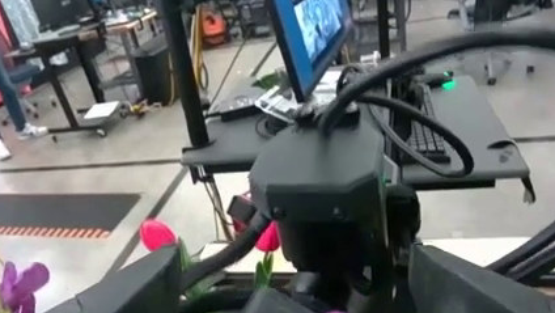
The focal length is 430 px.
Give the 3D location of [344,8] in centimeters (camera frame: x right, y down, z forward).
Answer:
(21.1, -46.7, 138.9)

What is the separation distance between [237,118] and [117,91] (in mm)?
3892

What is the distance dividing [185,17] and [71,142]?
3.399 meters

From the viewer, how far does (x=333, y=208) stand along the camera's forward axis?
18.6cm

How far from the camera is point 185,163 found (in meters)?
1.037

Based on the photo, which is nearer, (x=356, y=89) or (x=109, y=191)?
(x=356, y=89)

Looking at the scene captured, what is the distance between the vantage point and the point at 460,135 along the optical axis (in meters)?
1.061

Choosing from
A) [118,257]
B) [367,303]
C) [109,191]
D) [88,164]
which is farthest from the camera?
[88,164]

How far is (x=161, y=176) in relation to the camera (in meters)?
3.056

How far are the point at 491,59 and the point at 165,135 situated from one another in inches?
115.99

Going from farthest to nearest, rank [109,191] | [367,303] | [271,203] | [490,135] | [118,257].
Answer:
1. [109,191]
2. [118,257]
3. [490,135]
4. [367,303]
5. [271,203]

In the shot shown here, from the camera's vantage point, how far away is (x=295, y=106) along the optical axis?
1.084 m

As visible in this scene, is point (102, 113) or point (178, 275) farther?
point (102, 113)

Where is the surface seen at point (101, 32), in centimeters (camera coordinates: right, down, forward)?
(-161.0, -113.2, 387.8)

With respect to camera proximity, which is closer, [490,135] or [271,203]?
[271,203]

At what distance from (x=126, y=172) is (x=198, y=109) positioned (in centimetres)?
238.2

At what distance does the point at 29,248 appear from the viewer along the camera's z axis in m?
2.501

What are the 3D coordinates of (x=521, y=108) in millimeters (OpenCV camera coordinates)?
(1713, -336, 3073)

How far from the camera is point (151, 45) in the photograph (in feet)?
14.643

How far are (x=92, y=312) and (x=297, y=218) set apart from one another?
134 millimetres

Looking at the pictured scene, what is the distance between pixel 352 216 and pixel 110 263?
2346mm

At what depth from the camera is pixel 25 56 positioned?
11.758 ft

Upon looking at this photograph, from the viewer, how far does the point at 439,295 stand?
91 mm
